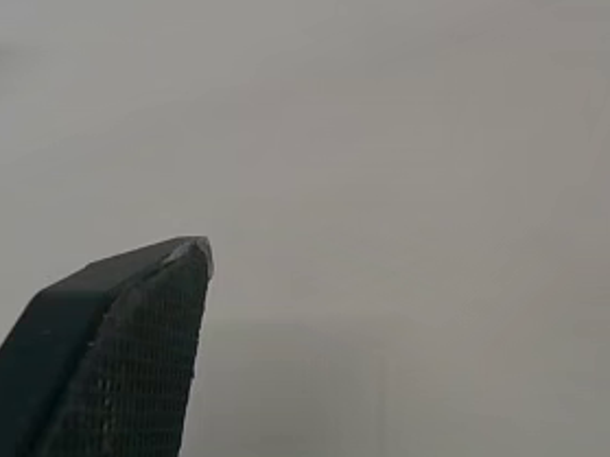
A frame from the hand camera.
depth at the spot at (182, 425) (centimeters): 9.3
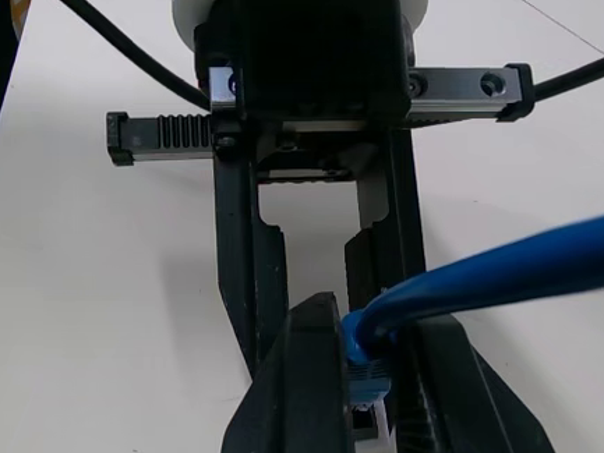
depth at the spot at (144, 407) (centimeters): 15.2
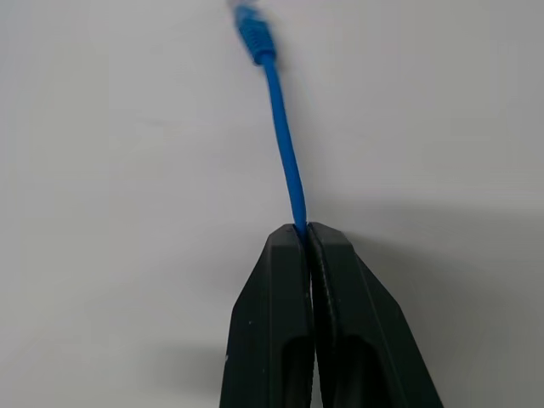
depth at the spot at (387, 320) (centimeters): 6.3
